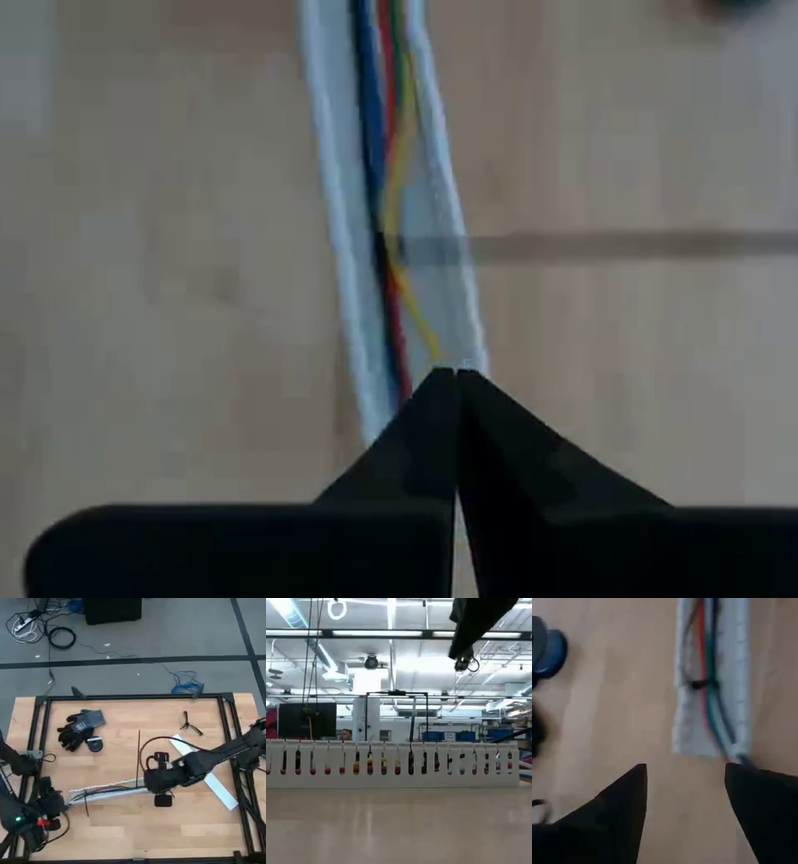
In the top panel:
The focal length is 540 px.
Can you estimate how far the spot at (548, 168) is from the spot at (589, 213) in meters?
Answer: 0.034 meters.
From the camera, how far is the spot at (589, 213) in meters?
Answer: 0.296 meters.
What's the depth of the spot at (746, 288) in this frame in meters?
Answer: 0.302 meters.
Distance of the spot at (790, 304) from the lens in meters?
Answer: 0.305 meters.
